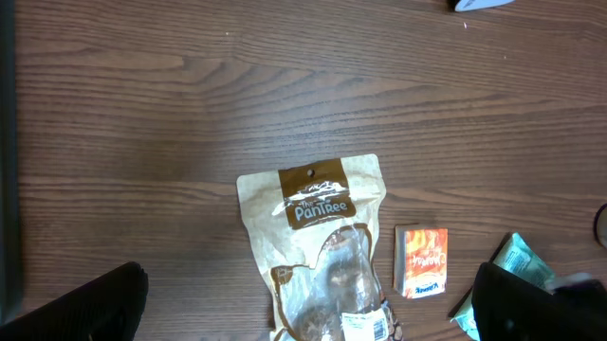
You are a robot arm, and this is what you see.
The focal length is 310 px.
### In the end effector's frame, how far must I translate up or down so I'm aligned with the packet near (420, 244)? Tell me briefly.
Go 14.5 centimetres down.

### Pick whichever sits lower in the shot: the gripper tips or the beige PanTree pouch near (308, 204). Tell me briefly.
In the shot, the gripper tips appear lower than the beige PanTree pouch near (308, 204).

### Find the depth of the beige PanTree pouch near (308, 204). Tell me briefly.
Looks like 30.7 centimetres.

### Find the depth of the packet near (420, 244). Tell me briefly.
Looks like 33.2 centimetres.

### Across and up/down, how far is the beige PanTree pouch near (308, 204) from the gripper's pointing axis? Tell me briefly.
The gripper should go 0.4 centimetres right and 9.2 centimetres down.

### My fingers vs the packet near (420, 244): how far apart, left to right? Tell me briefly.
Around 12.5 centimetres right.

